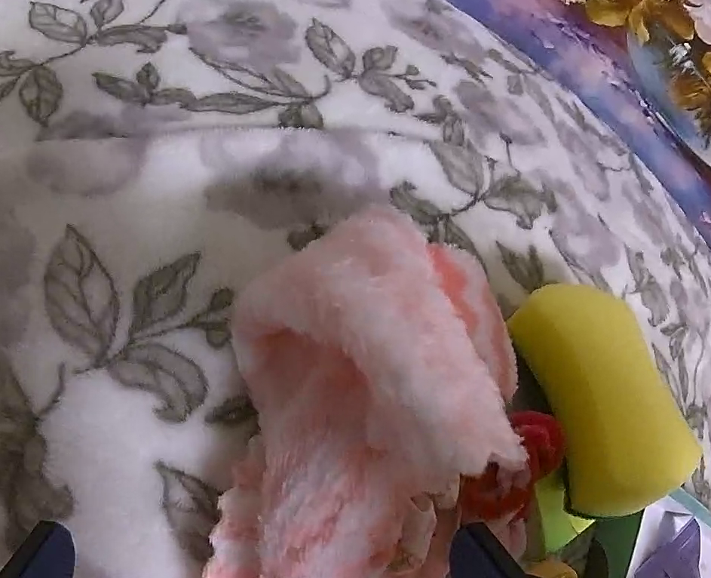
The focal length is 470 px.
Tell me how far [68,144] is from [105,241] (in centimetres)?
4.4

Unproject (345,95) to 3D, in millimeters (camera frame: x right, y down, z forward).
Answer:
(-1, -100, 225)

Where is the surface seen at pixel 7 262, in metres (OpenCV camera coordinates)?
(-0.122, -0.016, 0.133)

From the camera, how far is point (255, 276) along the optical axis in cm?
16.9

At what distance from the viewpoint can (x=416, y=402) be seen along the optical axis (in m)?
0.084

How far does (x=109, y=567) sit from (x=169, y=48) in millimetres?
230

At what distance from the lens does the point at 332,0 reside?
261 mm

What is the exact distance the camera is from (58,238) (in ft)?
0.473

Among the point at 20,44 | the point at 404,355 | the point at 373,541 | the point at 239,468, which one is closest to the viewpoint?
the point at 404,355

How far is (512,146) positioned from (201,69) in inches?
7.03

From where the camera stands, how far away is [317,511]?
0.362 ft

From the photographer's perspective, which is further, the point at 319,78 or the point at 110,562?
the point at 319,78

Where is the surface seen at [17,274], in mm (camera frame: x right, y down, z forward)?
(-118, -12, 133)

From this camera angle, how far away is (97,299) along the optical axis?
0.143 m

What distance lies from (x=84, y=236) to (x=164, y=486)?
9.5cm

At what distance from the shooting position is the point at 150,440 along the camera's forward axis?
13.3 cm

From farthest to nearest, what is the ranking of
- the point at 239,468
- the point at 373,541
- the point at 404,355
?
the point at 239,468 > the point at 373,541 > the point at 404,355

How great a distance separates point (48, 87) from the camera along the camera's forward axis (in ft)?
0.545

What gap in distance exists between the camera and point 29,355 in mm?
126

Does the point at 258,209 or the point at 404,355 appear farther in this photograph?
the point at 258,209

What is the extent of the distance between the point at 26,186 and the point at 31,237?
0.074 ft

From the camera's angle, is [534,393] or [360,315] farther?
[534,393]

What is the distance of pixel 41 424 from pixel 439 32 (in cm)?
32.6
